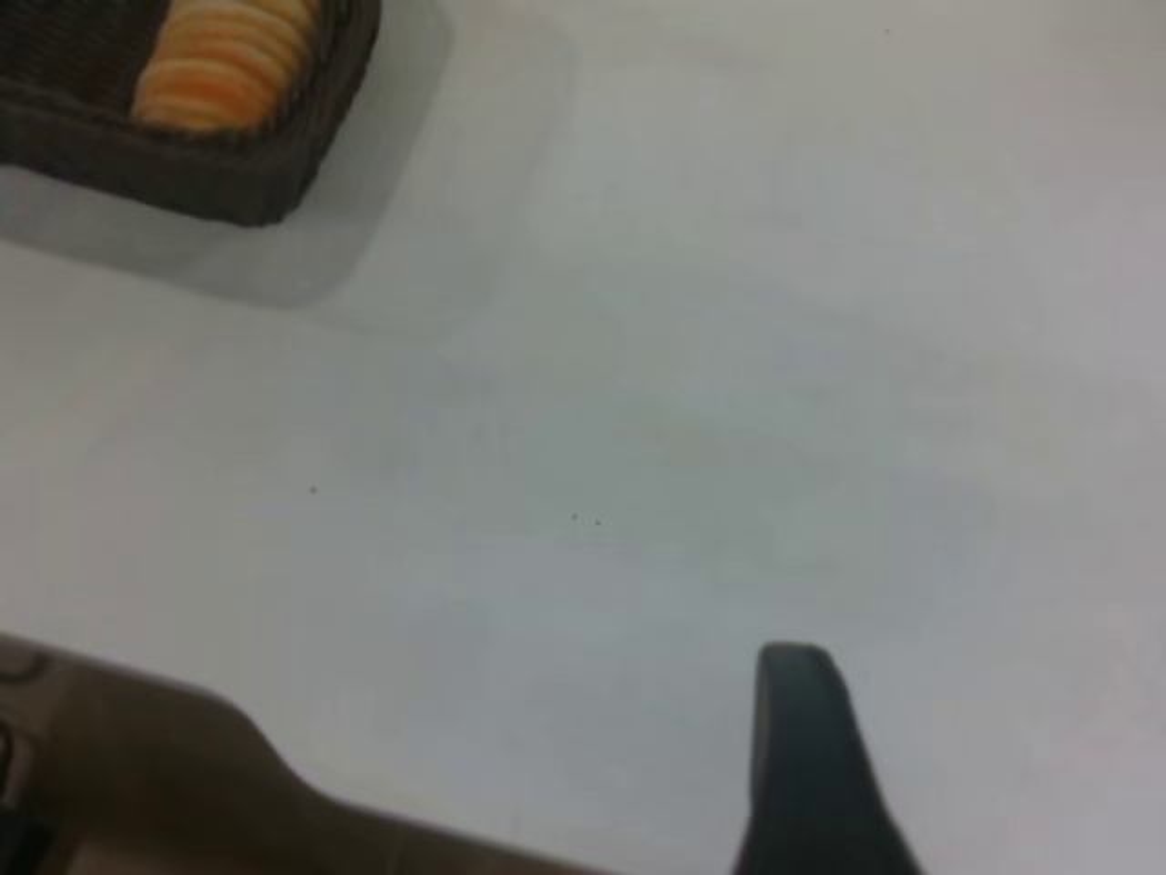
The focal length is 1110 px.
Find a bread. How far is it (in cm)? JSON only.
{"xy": [228, 59], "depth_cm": 45.6}
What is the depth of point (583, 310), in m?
0.498
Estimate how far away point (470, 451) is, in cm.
46.4
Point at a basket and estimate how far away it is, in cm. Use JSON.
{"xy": [75, 55], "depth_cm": 52.7}
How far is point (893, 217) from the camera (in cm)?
52.8
